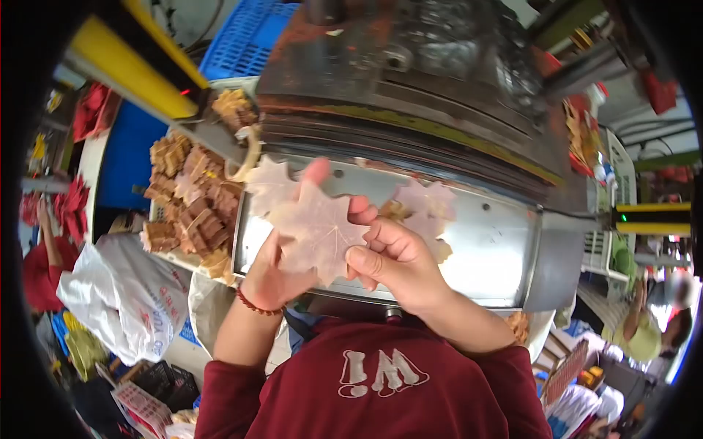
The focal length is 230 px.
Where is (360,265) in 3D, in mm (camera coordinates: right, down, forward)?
(-3, 34, 186)

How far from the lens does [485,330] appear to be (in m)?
0.226

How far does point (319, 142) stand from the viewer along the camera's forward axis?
0.284m

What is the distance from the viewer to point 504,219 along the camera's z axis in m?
0.345

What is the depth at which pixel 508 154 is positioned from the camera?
253 millimetres

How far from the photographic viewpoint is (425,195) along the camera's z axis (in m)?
0.324

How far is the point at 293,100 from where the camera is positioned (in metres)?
0.228

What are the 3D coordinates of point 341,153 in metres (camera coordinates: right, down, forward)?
(-0.031, -0.099, 0.302)

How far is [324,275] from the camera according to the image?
187 mm

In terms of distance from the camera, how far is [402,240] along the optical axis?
20.0 centimetres

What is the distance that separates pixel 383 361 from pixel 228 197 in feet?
1.185

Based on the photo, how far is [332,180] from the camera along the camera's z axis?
0.322 metres

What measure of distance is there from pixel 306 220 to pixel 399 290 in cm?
9.7

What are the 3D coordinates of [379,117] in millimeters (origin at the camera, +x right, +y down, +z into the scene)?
(18, -125, 242)

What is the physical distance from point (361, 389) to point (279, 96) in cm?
32.6

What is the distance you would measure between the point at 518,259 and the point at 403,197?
0.260m
